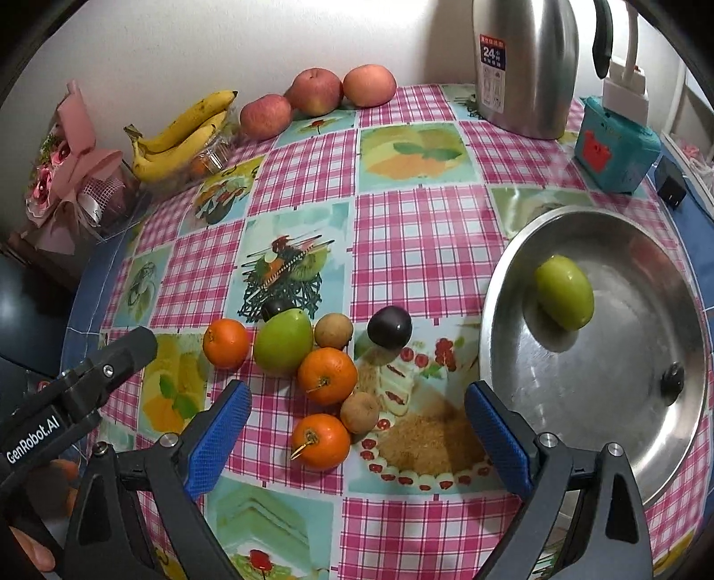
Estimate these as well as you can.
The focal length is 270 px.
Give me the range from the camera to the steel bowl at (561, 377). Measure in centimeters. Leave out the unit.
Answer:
14.6
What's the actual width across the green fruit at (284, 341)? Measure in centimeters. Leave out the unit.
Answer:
3.3
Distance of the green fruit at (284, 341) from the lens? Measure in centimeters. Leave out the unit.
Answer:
16.7
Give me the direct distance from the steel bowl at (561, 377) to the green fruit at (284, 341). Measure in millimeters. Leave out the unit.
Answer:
190
